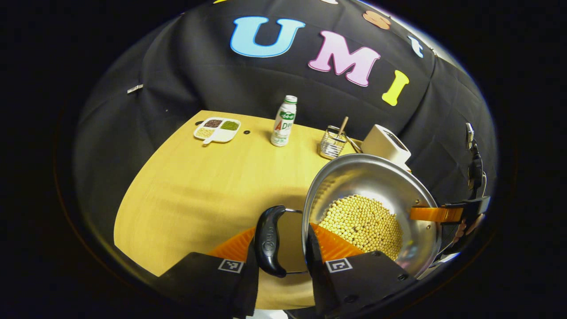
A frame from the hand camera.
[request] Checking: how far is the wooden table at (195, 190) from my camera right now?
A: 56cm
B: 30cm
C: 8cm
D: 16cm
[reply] B
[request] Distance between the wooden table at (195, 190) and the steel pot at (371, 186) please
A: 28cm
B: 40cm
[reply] B
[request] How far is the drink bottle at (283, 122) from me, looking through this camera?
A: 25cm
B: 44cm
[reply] B
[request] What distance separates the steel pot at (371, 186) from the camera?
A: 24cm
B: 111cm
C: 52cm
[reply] A
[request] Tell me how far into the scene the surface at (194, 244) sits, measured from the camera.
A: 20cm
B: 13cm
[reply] A
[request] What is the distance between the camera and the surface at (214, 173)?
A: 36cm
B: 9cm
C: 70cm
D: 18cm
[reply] A
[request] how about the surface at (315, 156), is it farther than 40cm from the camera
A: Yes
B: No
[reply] A
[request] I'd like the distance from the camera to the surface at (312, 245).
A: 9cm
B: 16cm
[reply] A
